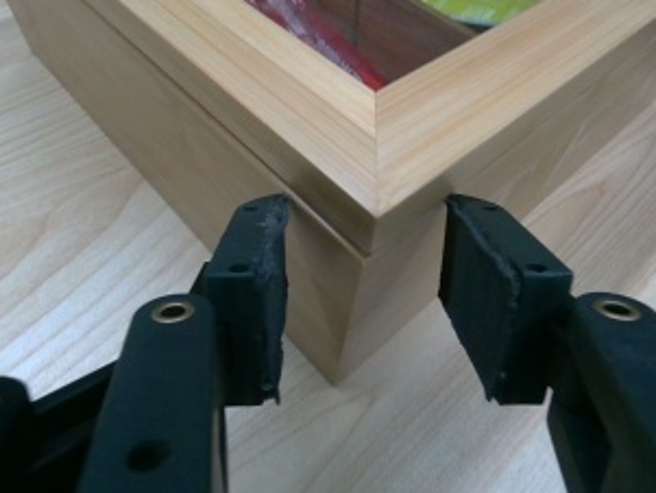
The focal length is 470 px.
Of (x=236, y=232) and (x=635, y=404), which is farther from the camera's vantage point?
(x=236, y=232)

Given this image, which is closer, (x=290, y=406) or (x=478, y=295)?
(x=478, y=295)

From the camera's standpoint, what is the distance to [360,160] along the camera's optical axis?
8.3cm

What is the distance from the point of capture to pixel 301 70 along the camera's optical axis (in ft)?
0.311

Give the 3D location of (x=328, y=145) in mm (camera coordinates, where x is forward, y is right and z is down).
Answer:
(84, 0, -18)

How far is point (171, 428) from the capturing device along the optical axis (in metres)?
0.050

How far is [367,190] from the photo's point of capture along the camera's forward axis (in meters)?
0.080

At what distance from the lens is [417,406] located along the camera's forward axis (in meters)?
0.149

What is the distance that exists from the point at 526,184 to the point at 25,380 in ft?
0.556

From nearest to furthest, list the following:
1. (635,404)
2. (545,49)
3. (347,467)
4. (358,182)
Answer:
(635,404) → (358,182) → (545,49) → (347,467)

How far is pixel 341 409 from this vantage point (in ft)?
0.480

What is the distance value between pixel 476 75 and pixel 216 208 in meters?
0.080

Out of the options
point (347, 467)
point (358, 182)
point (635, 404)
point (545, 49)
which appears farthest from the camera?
point (347, 467)

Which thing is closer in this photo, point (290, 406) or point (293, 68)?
point (293, 68)

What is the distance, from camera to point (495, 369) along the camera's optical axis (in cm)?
7.7

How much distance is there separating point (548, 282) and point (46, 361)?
149mm

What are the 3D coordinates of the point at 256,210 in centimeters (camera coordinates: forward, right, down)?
(9.0, -1.4, -0.7)

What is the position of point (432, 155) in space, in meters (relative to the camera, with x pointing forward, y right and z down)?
(0.085, 0.019, -0.016)

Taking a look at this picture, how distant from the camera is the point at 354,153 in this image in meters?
0.084

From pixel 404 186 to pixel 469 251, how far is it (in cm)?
1.7

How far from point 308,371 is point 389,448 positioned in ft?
0.111

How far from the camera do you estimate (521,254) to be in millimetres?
73

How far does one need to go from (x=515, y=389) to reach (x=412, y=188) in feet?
0.123
